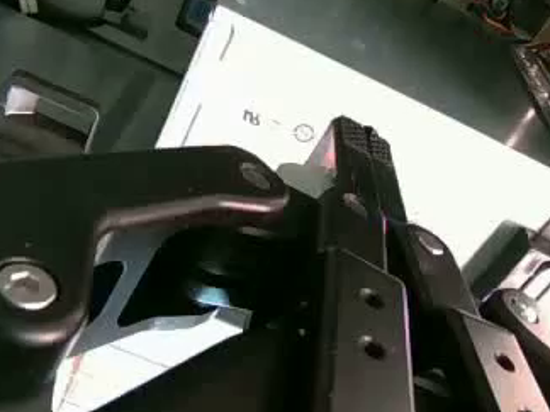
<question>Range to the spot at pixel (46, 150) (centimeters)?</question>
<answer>The camera is 22.7 centimeters from the spot at pixel (46, 150).</answer>
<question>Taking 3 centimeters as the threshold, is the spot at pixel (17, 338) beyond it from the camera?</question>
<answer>yes</answer>
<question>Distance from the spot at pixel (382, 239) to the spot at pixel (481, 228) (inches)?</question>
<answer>Roughly 4.7 inches in a straight line.</answer>
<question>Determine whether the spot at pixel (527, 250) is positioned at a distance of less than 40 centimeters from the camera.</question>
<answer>yes</answer>
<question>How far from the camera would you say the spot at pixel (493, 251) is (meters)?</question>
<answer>It's roughly 0.230 meters from the lens.</answer>
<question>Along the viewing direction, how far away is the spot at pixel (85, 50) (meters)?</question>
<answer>Roughly 0.347 meters.</answer>
